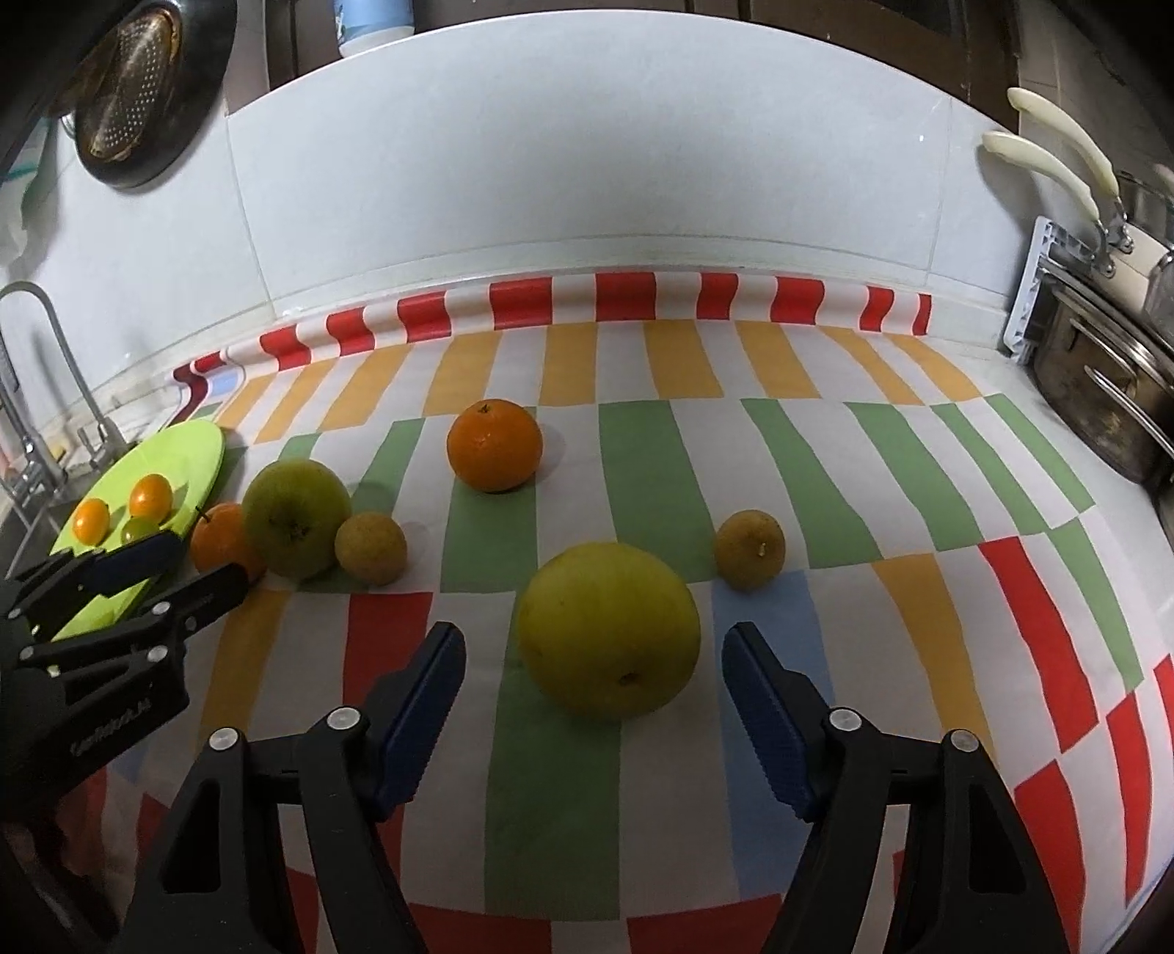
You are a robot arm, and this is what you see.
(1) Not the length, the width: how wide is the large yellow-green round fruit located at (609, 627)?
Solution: 4.6 cm.
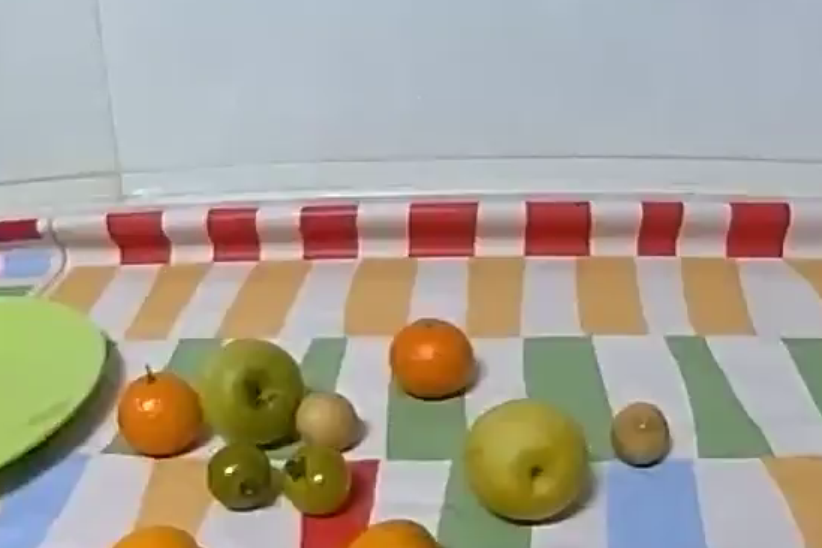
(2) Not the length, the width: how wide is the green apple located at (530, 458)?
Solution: 4.9 cm.
